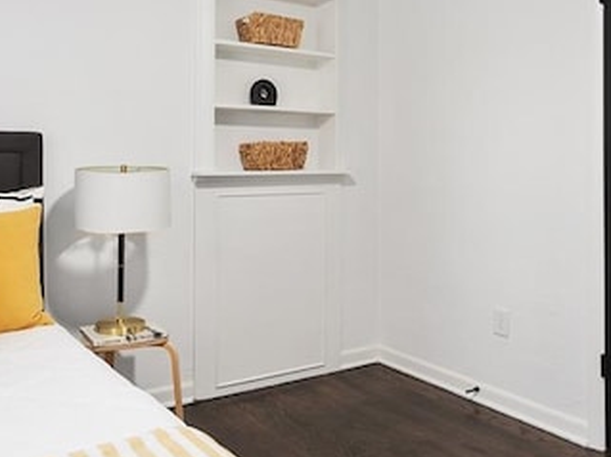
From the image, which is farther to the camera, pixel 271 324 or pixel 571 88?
pixel 271 324

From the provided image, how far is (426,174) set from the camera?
3.72 m

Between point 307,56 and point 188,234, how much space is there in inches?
49.6

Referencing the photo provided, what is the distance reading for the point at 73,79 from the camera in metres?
2.89

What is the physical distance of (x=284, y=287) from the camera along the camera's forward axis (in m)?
3.67

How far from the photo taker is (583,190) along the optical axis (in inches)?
116

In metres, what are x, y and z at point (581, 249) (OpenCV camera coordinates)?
(1.21, 0.08, 2.98)

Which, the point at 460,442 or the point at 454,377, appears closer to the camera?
the point at 460,442

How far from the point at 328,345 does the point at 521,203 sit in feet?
4.53

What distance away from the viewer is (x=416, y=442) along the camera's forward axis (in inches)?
117

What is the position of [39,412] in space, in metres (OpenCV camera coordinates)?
(-0.64, 0.44, 1.56)

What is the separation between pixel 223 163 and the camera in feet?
11.7

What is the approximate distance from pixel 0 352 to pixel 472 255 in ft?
7.80

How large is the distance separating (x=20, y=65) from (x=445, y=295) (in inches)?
98.1

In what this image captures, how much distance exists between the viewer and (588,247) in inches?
116

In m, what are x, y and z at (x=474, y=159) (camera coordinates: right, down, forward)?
(0.88, -0.37, 3.44)

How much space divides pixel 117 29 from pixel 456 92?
1813 millimetres

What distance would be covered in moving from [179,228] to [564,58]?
6.59 feet

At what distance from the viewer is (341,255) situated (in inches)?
154

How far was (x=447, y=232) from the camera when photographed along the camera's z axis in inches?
143
